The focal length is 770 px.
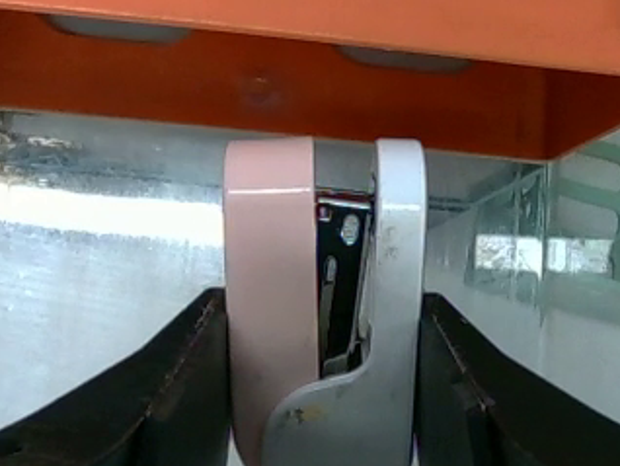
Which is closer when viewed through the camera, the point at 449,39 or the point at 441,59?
the point at 449,39

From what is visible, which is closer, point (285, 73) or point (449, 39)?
point (449, 39)

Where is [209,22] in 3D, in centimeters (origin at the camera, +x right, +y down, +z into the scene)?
(-1.7, -3.6, 13.0)

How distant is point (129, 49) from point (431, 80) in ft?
0.259

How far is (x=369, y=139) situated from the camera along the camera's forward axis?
0.200 metres

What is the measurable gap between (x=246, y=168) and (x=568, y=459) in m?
0.074

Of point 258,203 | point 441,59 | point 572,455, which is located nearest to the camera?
point 572,455

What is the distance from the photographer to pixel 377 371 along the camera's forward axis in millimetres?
130

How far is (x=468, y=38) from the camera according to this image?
0.133m

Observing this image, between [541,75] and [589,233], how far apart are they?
187mm

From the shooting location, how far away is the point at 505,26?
134 millimetres

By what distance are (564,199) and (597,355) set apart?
0.076 metres

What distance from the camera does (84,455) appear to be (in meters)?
0.072

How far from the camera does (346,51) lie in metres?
0.199

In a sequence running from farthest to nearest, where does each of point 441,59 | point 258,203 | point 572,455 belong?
point 441,59
point 258,203
point 572,455

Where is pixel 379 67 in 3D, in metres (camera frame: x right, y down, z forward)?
(0.018, -0.044, 0.201)

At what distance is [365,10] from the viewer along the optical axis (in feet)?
0.435

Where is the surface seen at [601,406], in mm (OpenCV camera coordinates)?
(137, 82, 363)

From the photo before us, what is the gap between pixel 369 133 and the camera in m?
0.200

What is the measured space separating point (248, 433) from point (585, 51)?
0.090 meters

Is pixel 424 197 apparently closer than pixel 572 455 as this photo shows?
No

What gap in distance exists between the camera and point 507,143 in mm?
204
